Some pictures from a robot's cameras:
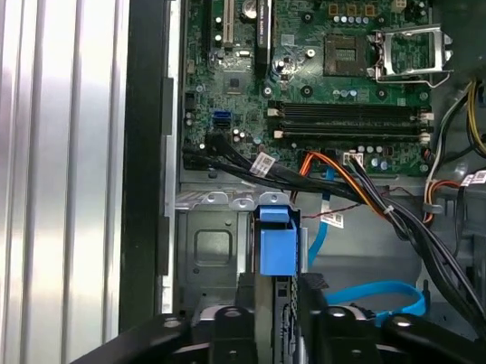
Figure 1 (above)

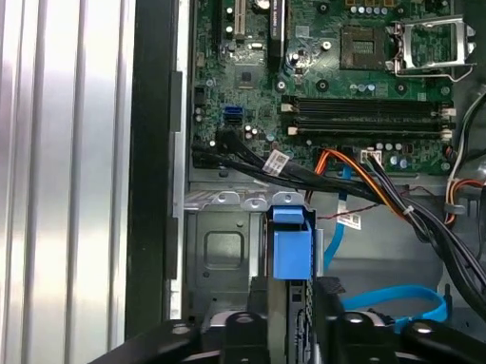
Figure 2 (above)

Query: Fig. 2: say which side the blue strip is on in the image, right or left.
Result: right
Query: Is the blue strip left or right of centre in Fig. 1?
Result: right
